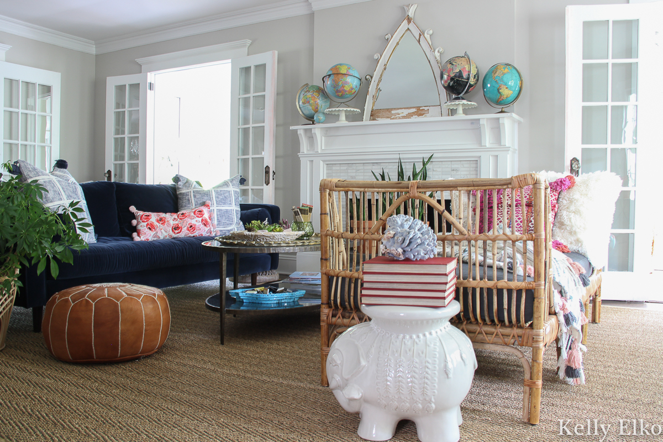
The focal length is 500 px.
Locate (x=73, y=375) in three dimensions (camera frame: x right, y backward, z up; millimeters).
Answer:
(-969, -1871, -581)

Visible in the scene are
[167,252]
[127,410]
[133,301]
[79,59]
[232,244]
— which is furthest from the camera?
[79,59]

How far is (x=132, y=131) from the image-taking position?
571cm

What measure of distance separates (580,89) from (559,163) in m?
0.57

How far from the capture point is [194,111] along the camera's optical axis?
7266 millimetres

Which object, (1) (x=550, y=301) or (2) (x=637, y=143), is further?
(2) (x=637, y=143)

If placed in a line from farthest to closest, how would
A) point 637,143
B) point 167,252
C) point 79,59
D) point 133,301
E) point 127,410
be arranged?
point 79,59, point 637,143, point 167,252, point 133,301, point 127,410

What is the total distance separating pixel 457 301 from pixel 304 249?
1.17 meters

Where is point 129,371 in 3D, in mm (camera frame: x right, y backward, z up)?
(-780, -1923, -582)

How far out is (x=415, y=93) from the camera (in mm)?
4160

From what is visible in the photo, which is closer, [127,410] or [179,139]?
[127,410]

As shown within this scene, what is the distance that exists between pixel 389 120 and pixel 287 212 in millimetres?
1468

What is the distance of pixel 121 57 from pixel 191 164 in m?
1.76

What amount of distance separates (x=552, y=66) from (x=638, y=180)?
1076mm

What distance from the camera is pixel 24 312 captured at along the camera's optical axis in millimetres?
2896

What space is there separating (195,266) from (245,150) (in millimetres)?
2149

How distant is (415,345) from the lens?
131 cm

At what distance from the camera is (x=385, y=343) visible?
1.33 metres

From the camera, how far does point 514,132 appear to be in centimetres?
387

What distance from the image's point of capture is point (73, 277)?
2.50 meters

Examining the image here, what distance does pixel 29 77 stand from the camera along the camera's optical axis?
5352 millimetres

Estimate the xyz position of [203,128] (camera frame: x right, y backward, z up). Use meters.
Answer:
(-1.91, -7.42, 1.38)

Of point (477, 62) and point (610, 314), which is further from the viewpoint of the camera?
point (477, 62)
